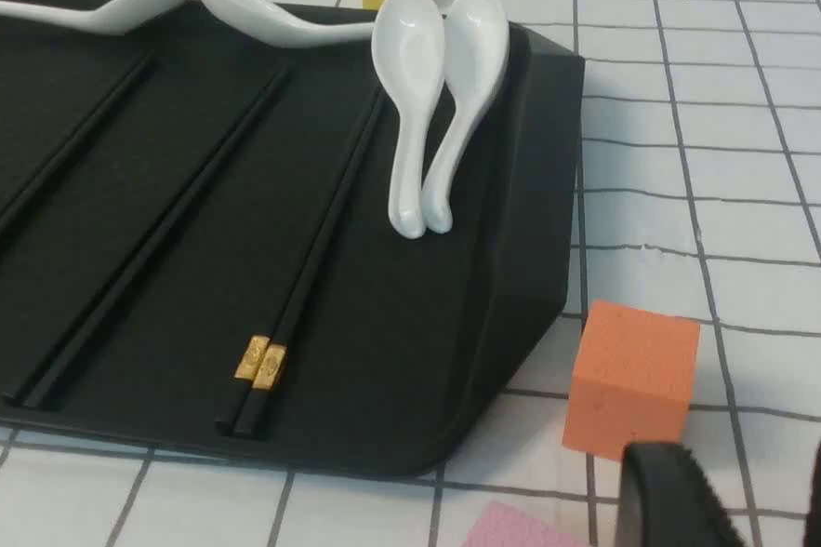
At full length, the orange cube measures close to 4.8 cm.
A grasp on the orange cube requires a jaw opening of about 3.5 cm.
